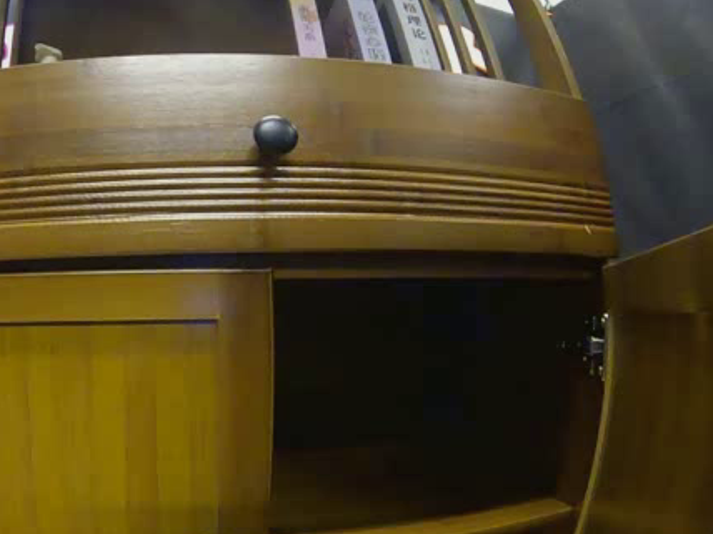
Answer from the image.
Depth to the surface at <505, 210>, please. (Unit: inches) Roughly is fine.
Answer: 14in
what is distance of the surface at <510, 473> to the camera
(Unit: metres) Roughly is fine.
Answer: 0.46m
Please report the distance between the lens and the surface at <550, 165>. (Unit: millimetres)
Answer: 391mm
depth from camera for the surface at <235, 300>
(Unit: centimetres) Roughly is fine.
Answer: 30cm
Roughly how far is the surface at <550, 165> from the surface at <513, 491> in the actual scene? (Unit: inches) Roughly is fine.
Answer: 12in
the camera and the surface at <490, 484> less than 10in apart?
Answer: No
